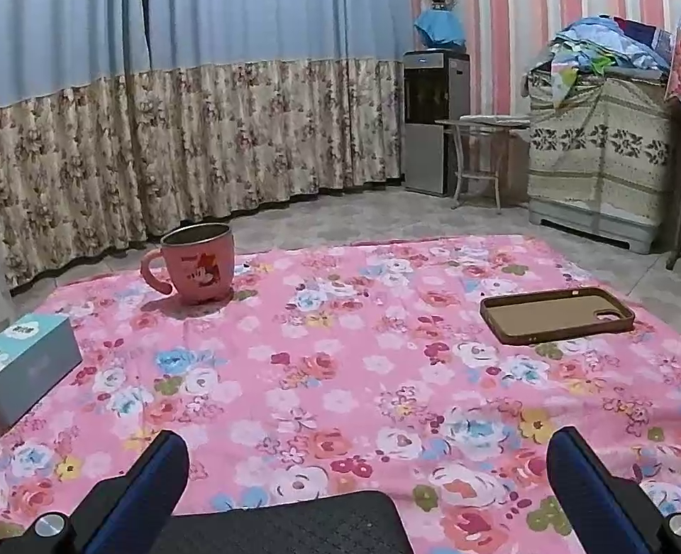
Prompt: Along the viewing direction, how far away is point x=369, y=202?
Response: 9.1 ft

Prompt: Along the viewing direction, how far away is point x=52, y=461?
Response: 0.8 ft

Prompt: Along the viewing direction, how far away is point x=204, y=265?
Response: 1.4 ft

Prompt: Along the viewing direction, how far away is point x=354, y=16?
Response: 8.6 ft

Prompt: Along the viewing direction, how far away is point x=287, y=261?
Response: 1.7 ft

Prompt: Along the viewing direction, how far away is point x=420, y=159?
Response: 9.7 ft

